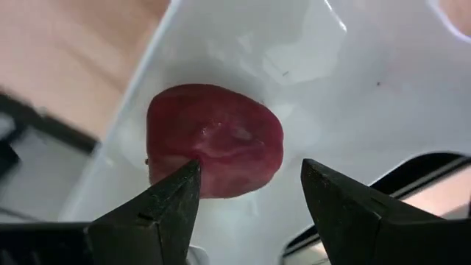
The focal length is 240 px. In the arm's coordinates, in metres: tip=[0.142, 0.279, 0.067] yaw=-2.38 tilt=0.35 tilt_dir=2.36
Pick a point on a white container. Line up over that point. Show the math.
White container: at (243, 59)
Where the gripper would land: (253, 140)
Offset right in the picture ≈ -0.004 m
Offset up in the picture ≈ 0.022 m
Picture right, in the arm's axes = (cos(yaw), sin(yaw)) = (cos(-2.38), sin(-2.38)) = (-0.724, -0.690)
Picture up, in the arm's axes = (-sin(yaw), cos(yaw)) = (0.690, -0.724)
Move = offset right · picture right + offset up · picture up = -0.004 · (-0.724, -0.690) + 0.022 · (0.690, -0.724) = (0.018, -0.013) m
Target = tip + move = (0.142, 0.279) + (0.018, -0.013) = (0.160, 0.266) m
Length of the move = √(0.018² + (-0.013)²) = 0.022 m
Lined up before moving (within 0.02 m)? 0.022 ≥ 0.02, so no
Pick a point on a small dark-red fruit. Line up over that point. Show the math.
Small dark-red fruit: at (214, 140)
Where the gripper would land: (253, 140)
Offset right in the picture ≈ -0.020 m
Offset up in the picture ≈ 0.005 m
Picture right, in the arm's axes = (cos(yaw), sin(yaw)) = (cos(-2.38), sin(-2.38)) = (-0.724, -0.690)
Picture up, in the arm's axes = (-sin(yaw), cos(yaw)) = (0.690, -0.724)
Move = offset right · picture right + offset up · picture up = -0.020 · (-0.724, -0.690) + 0.005 · (0.690, -0.724) = (0.018, 0.010) m
Target = tip + move = (0.142, 0.279) + (0.018, 0.010) = (0.160, 0.289) m
Length of the move = √(0.018² + 0.010²) = 0.021 m
Lined up before moving (within 0.02 m)? 0.021 ≥ 0.02, so no
